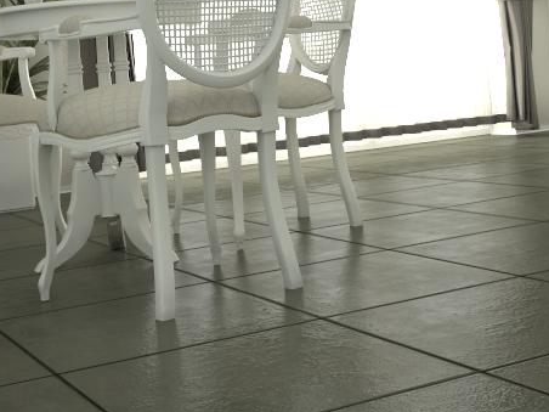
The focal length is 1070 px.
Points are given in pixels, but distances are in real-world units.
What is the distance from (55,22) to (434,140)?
4521 millimetres

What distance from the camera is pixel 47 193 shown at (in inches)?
117

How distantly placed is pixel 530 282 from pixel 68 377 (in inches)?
45.3

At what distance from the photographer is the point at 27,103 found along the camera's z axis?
3.80 meters

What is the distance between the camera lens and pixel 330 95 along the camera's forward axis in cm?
378

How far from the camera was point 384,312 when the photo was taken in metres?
2.53

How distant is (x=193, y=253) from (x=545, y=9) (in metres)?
4.68

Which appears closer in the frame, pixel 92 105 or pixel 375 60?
pixel 92 105

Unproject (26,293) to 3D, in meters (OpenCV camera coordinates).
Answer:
(-0.70, 0.24, 3.15)

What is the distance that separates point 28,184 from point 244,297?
2.71 meters

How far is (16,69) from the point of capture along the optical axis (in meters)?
5.44

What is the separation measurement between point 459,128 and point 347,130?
3.67 ft

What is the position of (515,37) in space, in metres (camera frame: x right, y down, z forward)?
(1.59, -1.10, 6.95)

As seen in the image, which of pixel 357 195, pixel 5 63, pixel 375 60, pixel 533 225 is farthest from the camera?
pixel 375 60

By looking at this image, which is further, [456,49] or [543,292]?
[456,49]

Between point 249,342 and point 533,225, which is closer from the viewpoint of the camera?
point 249,342

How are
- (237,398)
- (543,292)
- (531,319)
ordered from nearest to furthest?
1. (237,398)
2. (531,319)
3. (543,292)

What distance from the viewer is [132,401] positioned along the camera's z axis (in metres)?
2.03

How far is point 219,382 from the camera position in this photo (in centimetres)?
210

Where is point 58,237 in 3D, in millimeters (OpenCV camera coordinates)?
(-826, 114, 4231)

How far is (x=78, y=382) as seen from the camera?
2191 millimetres

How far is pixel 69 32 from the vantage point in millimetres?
2695

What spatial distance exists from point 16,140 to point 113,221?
1.84 meters
